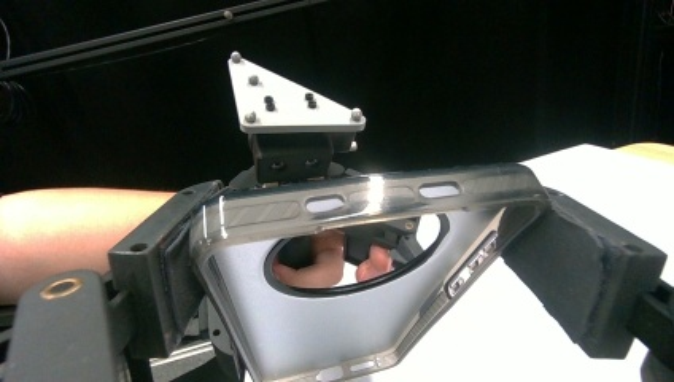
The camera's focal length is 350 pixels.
Question: Camera distance of the case @ (350, 319), in m? Format: JSON
Answer: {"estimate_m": 0.118}

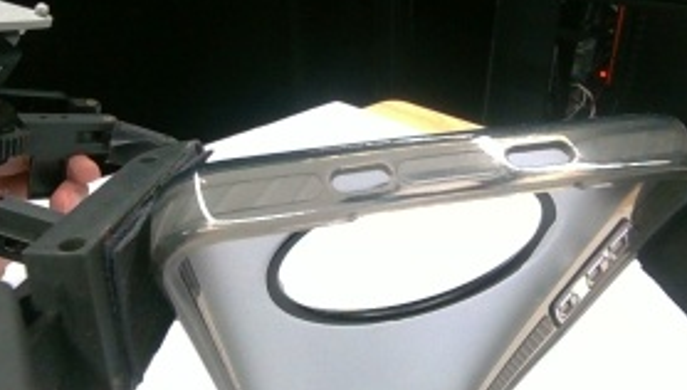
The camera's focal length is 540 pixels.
Question: Camera distance of the spot at (663, 8), in m? Format: JSON
Answer: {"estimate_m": 0.971}

